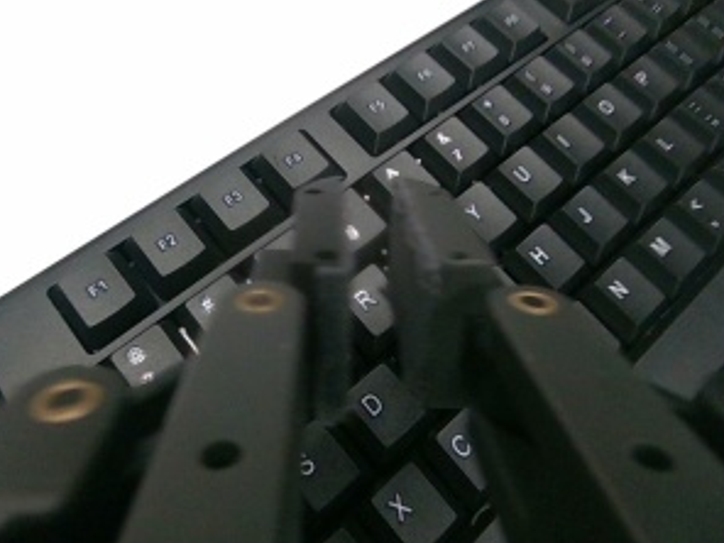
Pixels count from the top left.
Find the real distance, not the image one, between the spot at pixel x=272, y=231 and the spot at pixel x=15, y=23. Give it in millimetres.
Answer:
124
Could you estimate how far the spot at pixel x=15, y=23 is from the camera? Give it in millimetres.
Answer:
168
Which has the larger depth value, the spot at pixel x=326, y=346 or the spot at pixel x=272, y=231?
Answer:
spot at pixel x=272, y=231
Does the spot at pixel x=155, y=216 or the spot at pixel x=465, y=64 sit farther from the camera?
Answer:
spot at pixel x=465, y=64
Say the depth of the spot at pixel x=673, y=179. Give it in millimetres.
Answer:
150
